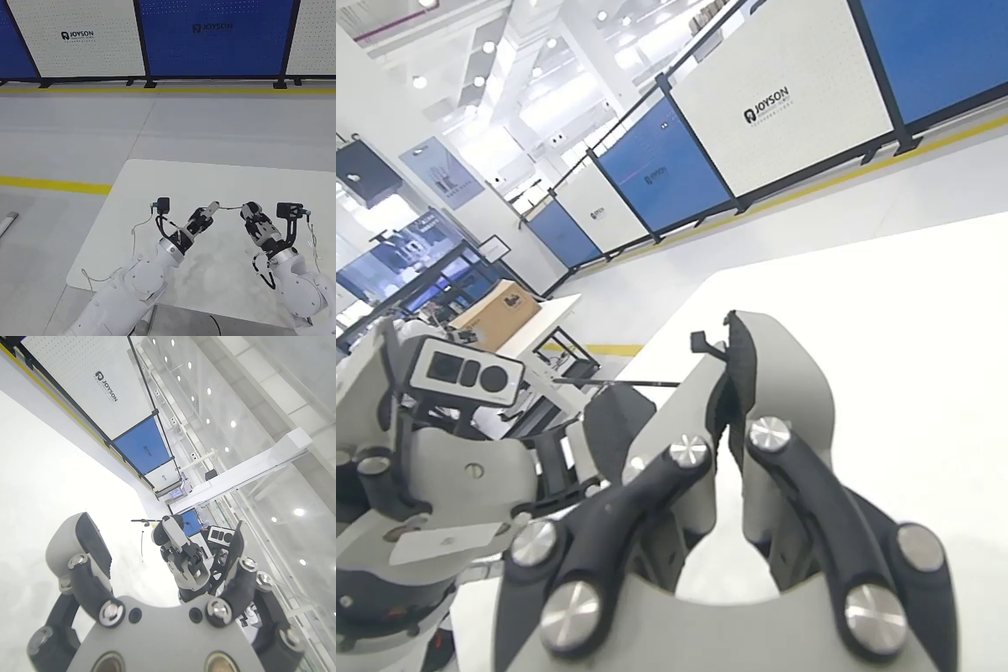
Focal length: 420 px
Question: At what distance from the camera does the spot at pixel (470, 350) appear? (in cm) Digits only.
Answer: 27

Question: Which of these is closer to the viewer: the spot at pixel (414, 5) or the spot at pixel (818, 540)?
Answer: spot at pixel (818, 540)

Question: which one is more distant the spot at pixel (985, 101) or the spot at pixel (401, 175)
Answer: spot at pixel (401, 175)

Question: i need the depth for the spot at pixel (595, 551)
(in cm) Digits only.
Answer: 7

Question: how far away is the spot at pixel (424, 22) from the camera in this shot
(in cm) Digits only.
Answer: 440

